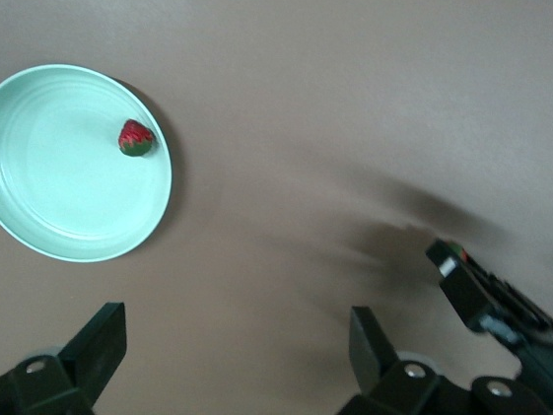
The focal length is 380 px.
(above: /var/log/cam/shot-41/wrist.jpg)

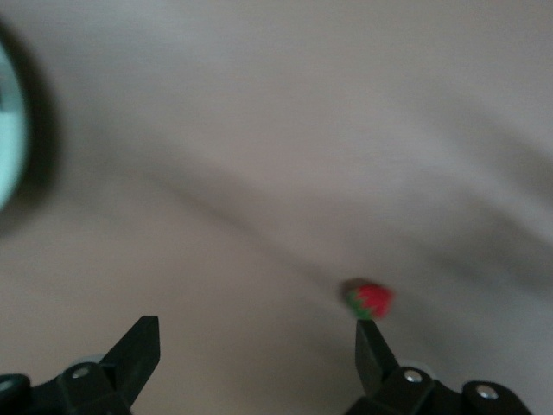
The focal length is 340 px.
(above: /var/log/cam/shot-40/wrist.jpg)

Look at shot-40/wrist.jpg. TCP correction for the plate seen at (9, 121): Left: 180 mm, then up: 119 mm.
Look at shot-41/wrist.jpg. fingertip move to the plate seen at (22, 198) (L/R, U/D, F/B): Left: 243 mm, then up: 25 mm, then forward: 238 mm.
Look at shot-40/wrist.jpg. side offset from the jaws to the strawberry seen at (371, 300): Right: 83 mm.
